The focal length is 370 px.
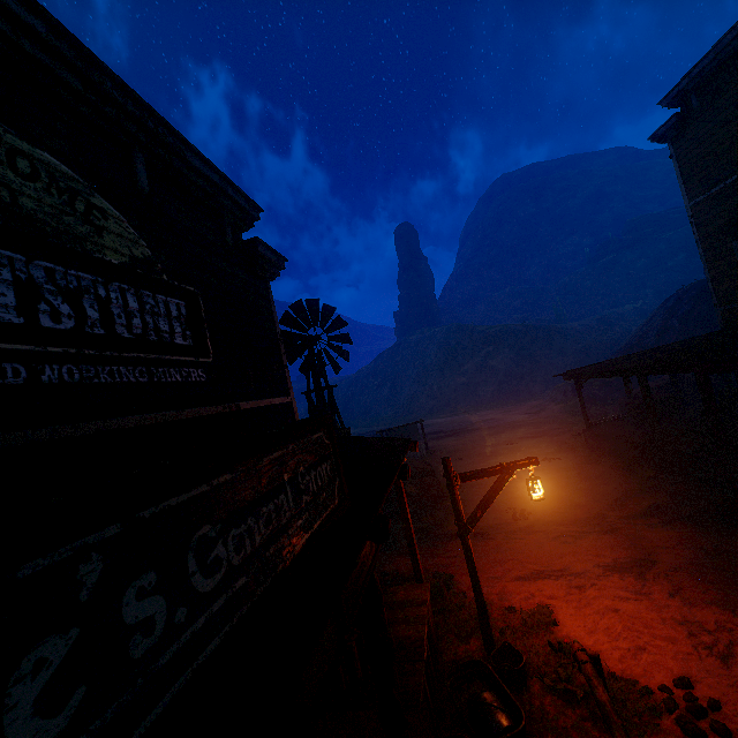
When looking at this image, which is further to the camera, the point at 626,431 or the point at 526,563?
the point at 626,431

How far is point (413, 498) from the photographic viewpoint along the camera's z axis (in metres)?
14.0

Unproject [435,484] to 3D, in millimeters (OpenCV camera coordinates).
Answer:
(2596, 4537, 14445)

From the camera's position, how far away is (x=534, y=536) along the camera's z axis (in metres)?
10.1

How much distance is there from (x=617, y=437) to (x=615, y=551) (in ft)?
24.3

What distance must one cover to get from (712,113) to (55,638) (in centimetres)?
1890

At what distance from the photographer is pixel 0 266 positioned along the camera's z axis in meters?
2.91

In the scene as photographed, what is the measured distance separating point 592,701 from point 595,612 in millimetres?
2008

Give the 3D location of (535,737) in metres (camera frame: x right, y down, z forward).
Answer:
(2.13, 4.72, 4.72)

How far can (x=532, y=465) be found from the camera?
644cm

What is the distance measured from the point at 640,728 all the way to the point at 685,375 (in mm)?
21974

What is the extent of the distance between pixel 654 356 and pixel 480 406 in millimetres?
32887

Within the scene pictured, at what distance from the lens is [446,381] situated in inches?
2037

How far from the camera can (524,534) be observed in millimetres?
10375

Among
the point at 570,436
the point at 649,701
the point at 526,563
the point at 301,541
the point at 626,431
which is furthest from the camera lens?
the point at 570,436

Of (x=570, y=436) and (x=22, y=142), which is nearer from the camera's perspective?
(x=22, y=142)

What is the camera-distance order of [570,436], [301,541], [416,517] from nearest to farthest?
[301,541]
[416,517]
[570,436]

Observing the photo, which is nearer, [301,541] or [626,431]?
[301,541]

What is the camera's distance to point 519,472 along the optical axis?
16125 millimetres

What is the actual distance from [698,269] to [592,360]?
27.2m

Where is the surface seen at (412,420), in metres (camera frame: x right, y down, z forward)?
(5.79, 6.87, 49.44)

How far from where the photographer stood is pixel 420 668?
502 centimetres

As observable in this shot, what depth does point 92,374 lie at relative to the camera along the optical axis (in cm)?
346
